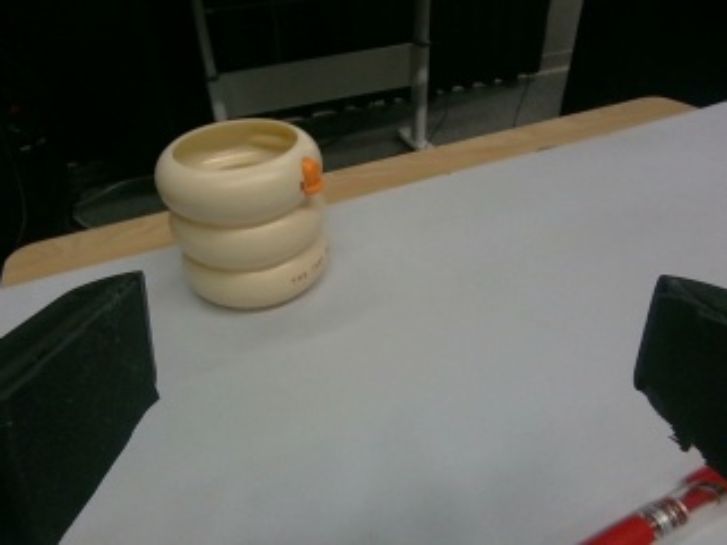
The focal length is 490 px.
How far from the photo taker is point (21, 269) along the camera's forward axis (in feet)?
1.346

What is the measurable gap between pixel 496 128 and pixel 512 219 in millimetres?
1863

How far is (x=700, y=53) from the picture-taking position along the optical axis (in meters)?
1.096

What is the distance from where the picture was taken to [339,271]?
14.23 inches

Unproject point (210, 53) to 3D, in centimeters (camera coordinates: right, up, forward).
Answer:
(-46.9, 66.9, 148.6)

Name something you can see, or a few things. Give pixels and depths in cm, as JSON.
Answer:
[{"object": "pen", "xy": [662, 516], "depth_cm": 20.8}]

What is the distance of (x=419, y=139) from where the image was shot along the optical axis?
192.4cm

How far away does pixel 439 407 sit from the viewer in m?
0.265

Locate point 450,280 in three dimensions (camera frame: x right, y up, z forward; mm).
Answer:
(61, -6, 348)

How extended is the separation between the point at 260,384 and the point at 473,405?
0.119 metres

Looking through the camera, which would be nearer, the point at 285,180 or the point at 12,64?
the point at 285,180

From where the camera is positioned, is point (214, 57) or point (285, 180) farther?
point (214, 57)

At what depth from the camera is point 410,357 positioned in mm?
293

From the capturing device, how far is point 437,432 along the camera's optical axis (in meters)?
0.252

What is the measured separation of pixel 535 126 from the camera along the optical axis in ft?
2.006

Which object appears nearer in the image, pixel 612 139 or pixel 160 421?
pixel 160 421

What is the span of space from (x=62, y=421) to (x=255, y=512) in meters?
0.181

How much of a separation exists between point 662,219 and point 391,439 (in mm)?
301
